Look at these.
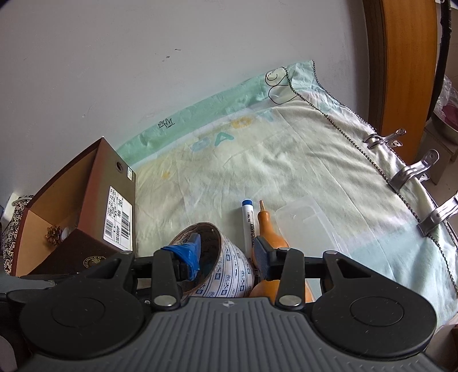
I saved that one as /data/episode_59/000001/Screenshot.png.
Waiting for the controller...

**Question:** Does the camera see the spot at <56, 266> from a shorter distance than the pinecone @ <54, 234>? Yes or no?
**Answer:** Yes.

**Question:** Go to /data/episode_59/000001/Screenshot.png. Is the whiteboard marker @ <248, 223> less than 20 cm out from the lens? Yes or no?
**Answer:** No.

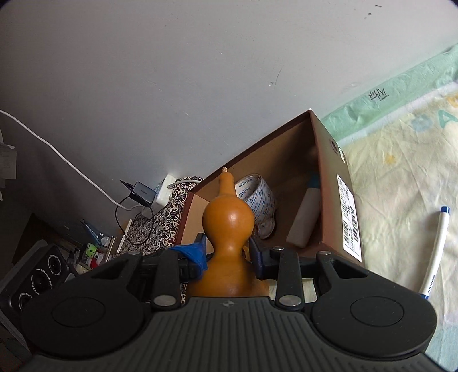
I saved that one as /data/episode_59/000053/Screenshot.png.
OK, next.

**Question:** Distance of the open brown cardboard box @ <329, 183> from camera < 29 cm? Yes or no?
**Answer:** Yes.

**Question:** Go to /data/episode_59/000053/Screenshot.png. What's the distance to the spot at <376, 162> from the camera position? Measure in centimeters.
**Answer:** 26.3 cm.

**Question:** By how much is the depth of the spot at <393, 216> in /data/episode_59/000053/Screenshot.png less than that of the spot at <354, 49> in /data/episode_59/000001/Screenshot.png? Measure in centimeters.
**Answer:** 15.3 cm.

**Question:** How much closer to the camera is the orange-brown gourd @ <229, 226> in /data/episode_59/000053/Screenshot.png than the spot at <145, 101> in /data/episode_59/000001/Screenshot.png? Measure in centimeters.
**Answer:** 24.2 cm.

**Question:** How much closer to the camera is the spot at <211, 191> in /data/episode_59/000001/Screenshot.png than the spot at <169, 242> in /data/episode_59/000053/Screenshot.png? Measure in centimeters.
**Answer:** 13.5 cm.

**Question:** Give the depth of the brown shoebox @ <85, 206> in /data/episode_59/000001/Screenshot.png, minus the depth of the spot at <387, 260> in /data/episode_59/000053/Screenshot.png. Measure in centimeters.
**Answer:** 3.7 cm.

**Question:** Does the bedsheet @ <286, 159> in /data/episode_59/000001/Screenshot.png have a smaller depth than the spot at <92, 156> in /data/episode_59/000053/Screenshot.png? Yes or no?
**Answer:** Yes.

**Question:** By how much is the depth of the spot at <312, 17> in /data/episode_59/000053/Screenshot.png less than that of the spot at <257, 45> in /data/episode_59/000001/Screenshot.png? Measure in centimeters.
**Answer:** 12.8 cm.

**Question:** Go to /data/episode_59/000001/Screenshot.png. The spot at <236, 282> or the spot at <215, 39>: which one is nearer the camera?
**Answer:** The spot at <236, 282>.

